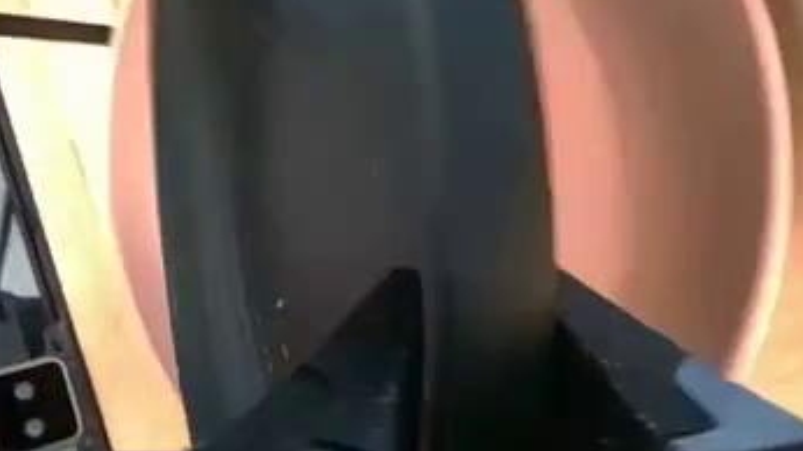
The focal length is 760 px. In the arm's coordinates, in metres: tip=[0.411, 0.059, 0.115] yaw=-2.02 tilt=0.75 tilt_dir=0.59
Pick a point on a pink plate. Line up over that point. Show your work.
Pink plate: pixel (690, 147)
Spot straight below the gripper: (654, 255)
Offset right in the image ≈ 0.008 m
Offset up in the image ≈ 0.024 m
Image right, in the arm's axes = (cos(yaw), sin(yaw)) = (cos(-2.02), sin(-2.02)) = (-0.434, -0.901)
Image up, in the arm's axes = (-sin(yaw), cos(yaw)) = (0.901, -0.434)
Move = offset right × image right + offset up × image up = 0.008 × (-0.434, -0.901) + 0.024 × (0.901, -0.434) = (0.018, -0.018) m
Goal = tip + move = (0.411, 0.059) + (0.018, -0.018) = (0.429, 0.041) m
Length of the move = √(0.018² + (-0.018)²) = 0.025 m
Lined up already (within 0.02 m)? 0.025 ≥ 0.02, so no
